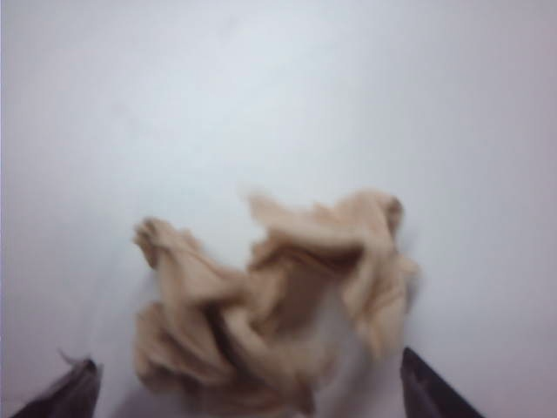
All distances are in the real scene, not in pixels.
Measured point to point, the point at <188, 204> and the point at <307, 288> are 5.0 cm apart.
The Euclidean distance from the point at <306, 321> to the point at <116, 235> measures 7.0 cm.
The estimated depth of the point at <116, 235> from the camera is 13.3 cm.
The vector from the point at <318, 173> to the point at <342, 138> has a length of 1.7 cm.
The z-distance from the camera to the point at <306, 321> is 12.8 cm.
